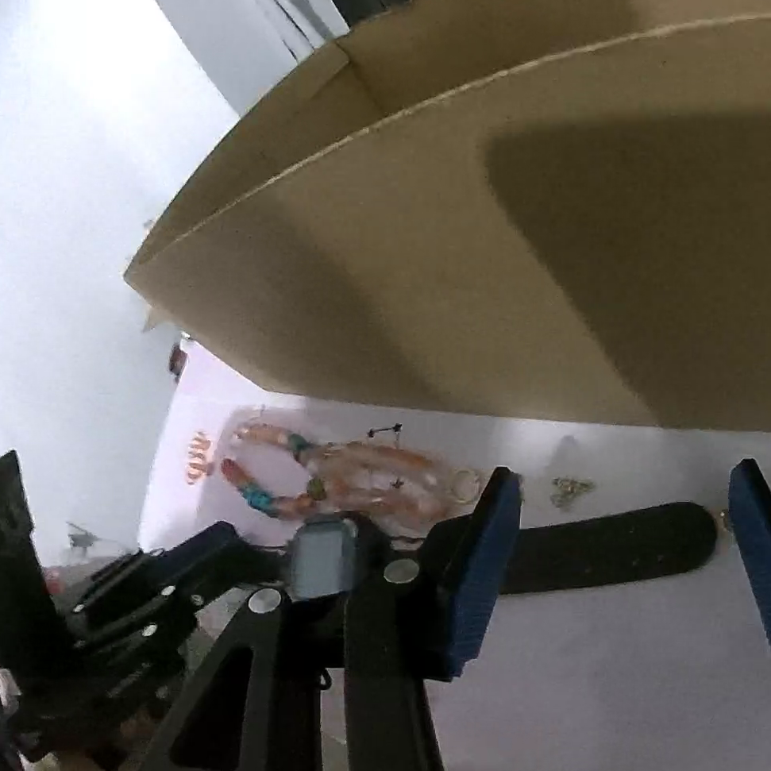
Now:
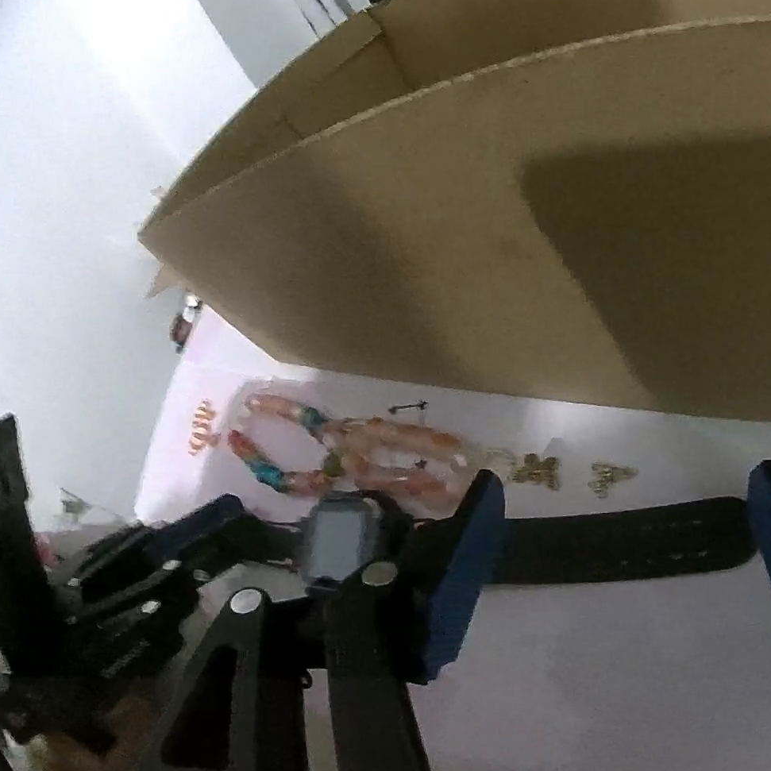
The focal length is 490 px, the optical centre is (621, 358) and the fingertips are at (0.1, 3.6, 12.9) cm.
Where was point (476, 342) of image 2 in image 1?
[451, 362]
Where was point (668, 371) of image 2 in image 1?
[629, 381]
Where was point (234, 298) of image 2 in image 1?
[221, 330]
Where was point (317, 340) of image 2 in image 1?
[302, 367]
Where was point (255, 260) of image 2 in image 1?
[240, 291]
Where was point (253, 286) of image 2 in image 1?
[239, 317]
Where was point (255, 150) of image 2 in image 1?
[236, 184]
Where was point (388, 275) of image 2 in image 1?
[367, 299]
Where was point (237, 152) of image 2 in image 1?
[219, 187]
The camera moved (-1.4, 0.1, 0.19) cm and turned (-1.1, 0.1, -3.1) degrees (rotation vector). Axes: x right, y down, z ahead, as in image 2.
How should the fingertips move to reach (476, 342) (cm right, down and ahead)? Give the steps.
Same point in image 1: (451, 362)
Lens distortion: too large to triangulate
Estimated depth ≈ 13.5 cm
Right of the camera = (x - centre x) * depth / focal length = (476 - 621) * 13.5 / 490 = -4.0 cm
Down from the camera = (y - centre y) * depth / focal length = (342 - 358) * 13.5 / 490 = -0.4 cm
From the fingertips = (right, down, depth) - fingertips = (-4.0, -0.4, 13.5) - (0.1, 3.6, 12.9) = (-4.1, -4.0, 0.6) cm
Between the fingers? no
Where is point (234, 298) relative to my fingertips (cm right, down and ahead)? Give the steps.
Same point in image 1: (221, 330)
Lens distortion: too large to triangulate
Estimated depth ≈ 15.6 cm
Right of the camera ≈ -16.2 cm
Down from the camera ≈ -2.5 cm
From the fingertips = (right, down, depth) - fingertips = (-16.2, -2.5, 15.6) - (0.1, 3.6, 12.9) = (-16.3, -6.1, 2.7) cm
Between the fingers? no
